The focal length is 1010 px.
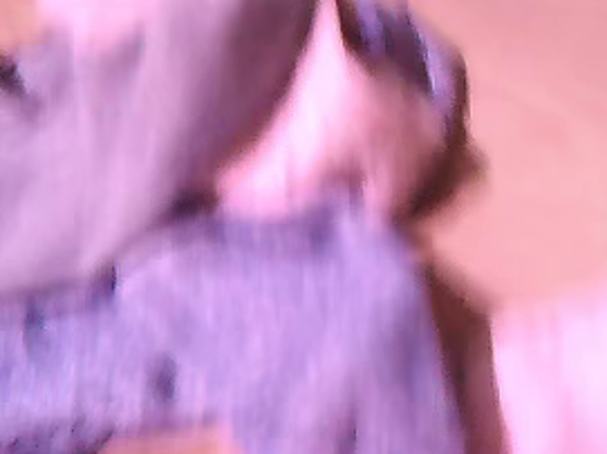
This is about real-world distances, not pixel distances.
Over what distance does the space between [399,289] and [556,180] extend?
2.81 inches

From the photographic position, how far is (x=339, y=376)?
0.936ft

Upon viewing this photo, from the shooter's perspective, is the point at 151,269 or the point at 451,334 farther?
the point at 151,269

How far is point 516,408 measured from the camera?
270 millimetres

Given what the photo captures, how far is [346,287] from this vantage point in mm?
299

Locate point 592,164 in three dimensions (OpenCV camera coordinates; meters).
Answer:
(0.090, -0.020, 0.310)

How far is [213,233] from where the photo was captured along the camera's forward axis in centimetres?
32.8

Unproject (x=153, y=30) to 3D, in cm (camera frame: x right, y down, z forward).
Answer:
(-4.3, -5.7, 31.0)

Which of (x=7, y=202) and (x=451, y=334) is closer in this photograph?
(x=451, y=334)

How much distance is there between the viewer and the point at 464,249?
12.24 inches

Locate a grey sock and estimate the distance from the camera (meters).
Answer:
[99, 142], 0.368 meters

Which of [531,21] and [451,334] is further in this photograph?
[531,21]

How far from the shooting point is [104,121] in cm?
36.4

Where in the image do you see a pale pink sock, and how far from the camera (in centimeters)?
(319, 128), 31.0 centimeters

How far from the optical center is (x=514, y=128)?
333mm

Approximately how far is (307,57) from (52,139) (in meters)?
0.120

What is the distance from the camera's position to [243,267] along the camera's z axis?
1.062 feet

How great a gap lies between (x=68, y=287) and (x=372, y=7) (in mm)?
136

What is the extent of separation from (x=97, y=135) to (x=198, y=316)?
89mm

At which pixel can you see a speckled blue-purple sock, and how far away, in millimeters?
(256, 338), 304 millimeters
